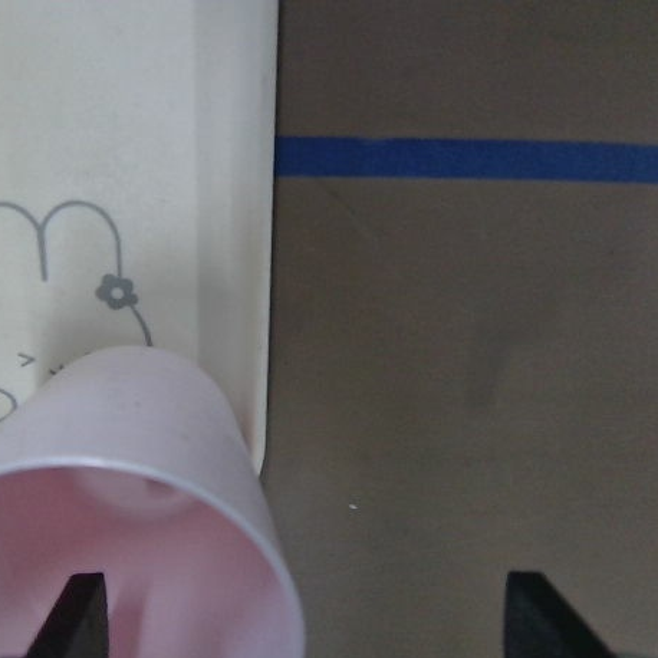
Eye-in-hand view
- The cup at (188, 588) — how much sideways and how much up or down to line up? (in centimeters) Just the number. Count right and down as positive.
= [-3.1, 0.4]
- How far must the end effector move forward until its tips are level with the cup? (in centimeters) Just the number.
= 0.7
